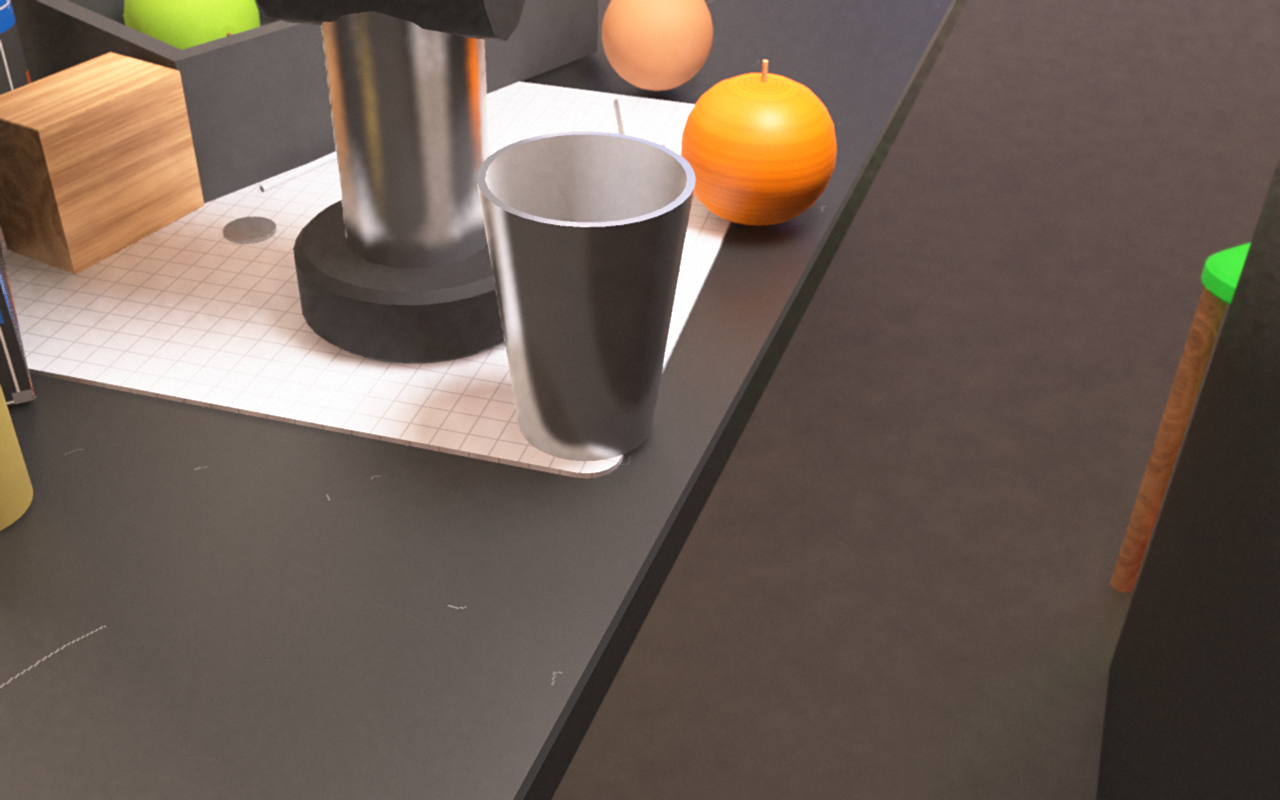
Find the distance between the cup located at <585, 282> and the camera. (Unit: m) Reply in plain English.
The estimated depth of the cup located at <585, 282> from the camera is 0.442 m.

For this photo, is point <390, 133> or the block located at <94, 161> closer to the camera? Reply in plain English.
Point <390, 133> and the block located at <94, 161> differ in depth, and the closer of them is point <390, 133>.

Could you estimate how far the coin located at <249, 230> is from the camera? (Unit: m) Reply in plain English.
The distance between the lens and the coin located at <249, 230> is 0.636 m.

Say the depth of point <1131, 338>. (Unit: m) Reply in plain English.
The photo places point <1131, 338> at a depth of 2.130 m.

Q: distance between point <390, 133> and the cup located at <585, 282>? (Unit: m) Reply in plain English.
The vector from point <390, 133> to the cup located at <585, 282> has a length of 0.122 m.

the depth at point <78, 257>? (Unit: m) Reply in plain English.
The distance from the camera to point <78, 257> comes out to 0.599 m.

